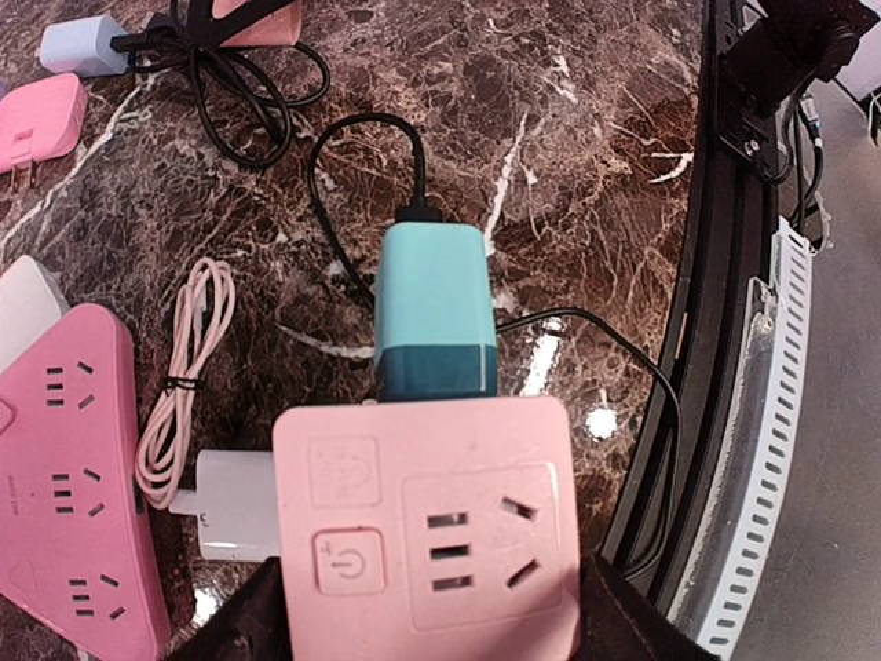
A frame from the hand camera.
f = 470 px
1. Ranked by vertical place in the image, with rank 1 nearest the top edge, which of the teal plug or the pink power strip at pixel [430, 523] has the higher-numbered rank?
The pink power strip.
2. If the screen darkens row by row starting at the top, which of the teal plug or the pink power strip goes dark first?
The teal plug.
